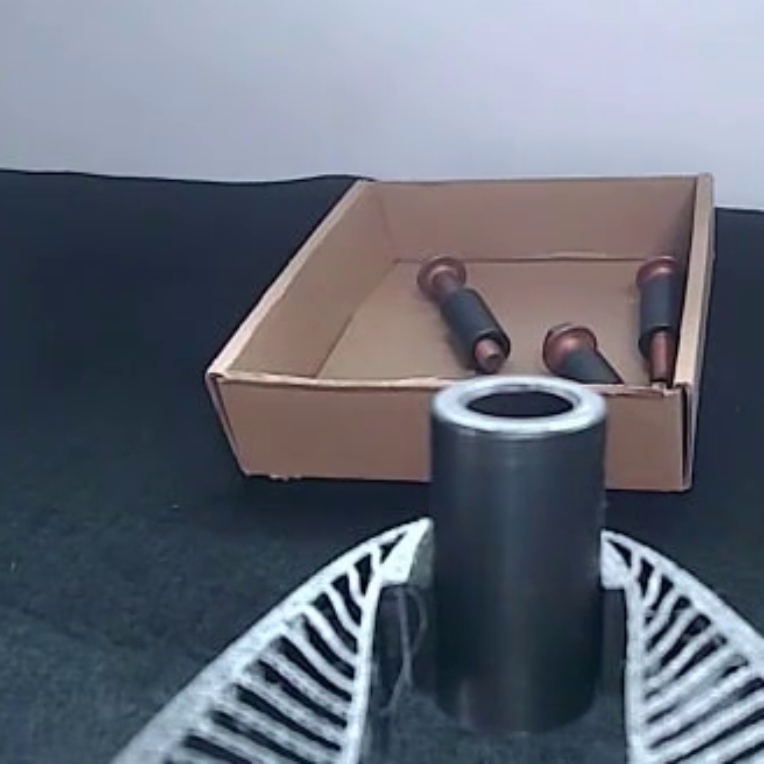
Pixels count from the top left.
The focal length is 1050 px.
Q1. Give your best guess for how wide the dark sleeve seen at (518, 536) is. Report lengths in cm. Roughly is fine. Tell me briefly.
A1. Roughly 2 centimeters.

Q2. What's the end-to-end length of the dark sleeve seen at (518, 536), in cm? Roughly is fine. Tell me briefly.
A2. 4 centimeters.

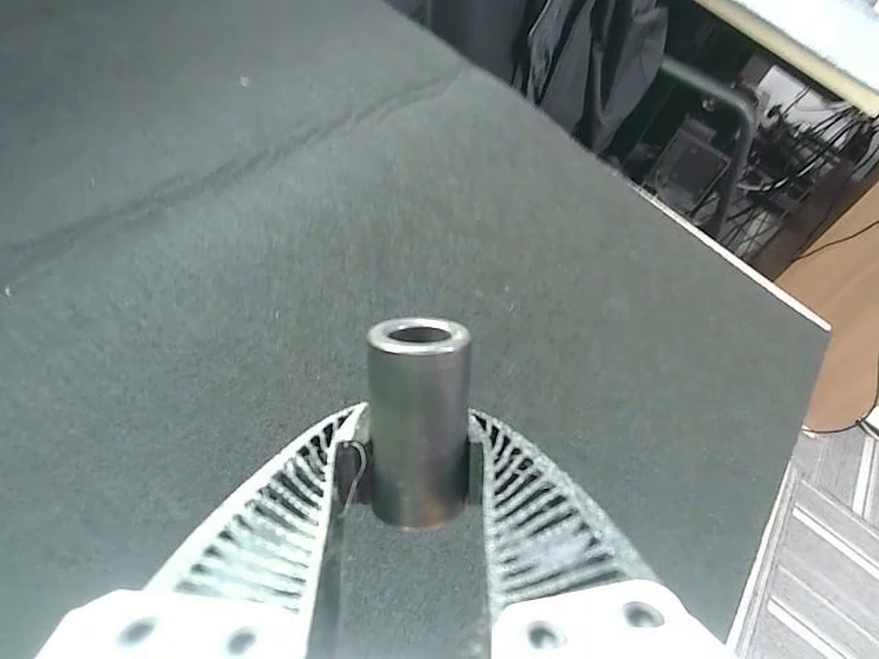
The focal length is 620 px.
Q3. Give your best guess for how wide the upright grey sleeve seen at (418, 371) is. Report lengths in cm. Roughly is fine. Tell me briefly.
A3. Roughly 2 centimeters.

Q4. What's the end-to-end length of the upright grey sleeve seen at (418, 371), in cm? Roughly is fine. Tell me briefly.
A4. 4 centimeters.

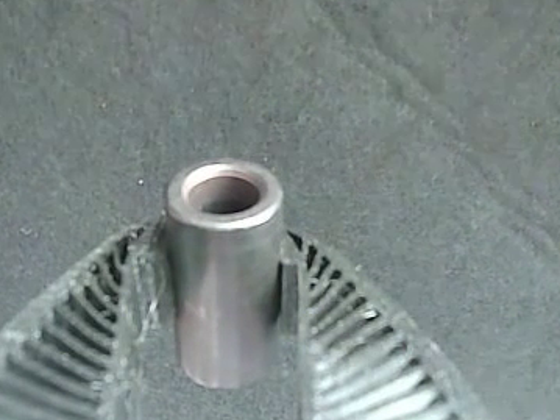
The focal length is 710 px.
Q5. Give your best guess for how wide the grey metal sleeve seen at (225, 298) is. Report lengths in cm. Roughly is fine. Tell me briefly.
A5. Roughly 2 centimeters.

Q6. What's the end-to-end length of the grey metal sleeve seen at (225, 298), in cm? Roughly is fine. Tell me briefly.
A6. 4 centimeters.

